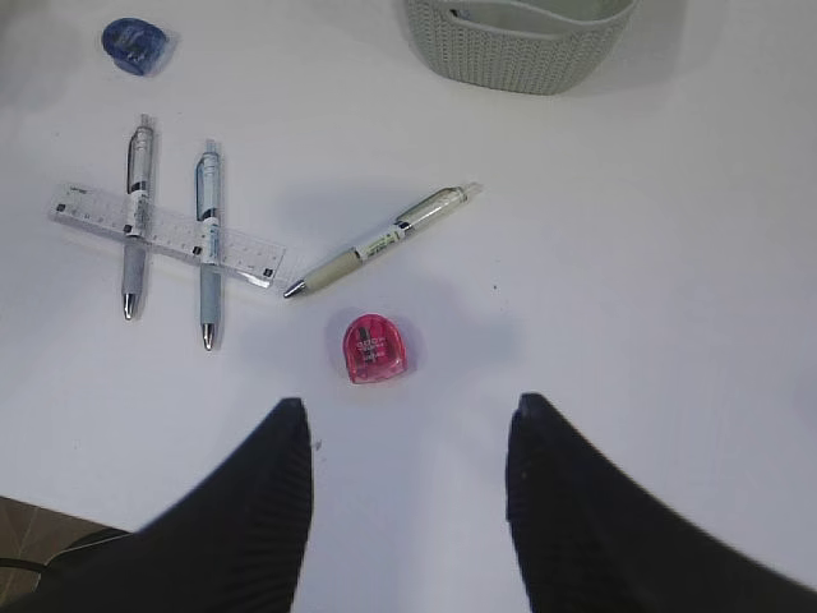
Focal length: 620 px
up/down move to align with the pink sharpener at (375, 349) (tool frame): Down by 12 centimetres.
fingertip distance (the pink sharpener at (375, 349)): 26 centimetres.
